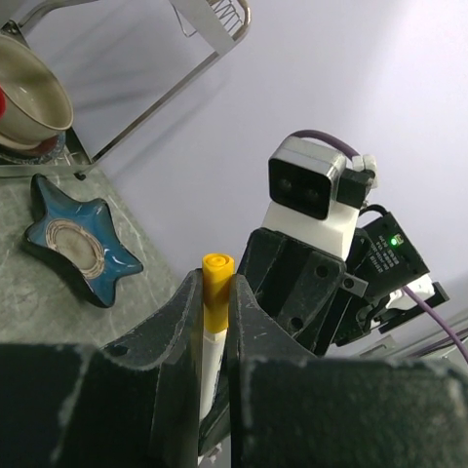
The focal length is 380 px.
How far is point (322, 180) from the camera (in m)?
0.21
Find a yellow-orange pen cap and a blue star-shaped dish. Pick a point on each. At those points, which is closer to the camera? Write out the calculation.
Yellow-orange pen cap: pixel (218, 265), depth ≈ 13.7 cm
Blue star-shaped dish: pixel (73, 238), depth ≈ 58.5 cm
Depths: 13.7 < 58.5
Answer: yellow-orange pen cap
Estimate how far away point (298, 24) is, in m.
0.72
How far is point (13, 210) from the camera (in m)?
0.52
